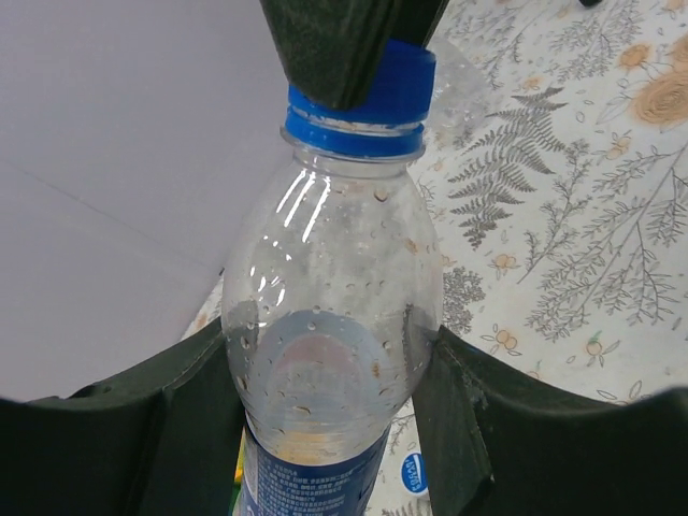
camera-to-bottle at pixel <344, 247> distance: 3.5 inches
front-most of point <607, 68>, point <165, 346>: Point <607, 68>
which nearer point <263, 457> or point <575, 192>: Point <263, 457>
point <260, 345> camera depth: 3.8 inches
